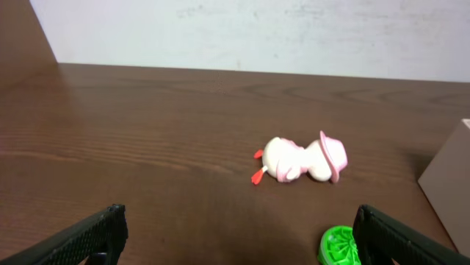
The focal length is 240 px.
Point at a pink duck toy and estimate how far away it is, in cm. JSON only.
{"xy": [289, 160], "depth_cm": 29.8}
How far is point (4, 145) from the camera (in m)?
0.367
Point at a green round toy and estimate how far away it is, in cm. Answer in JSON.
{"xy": [338, 249], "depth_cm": 21.9}
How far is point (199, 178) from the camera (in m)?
0.319
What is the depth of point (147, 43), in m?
0.581
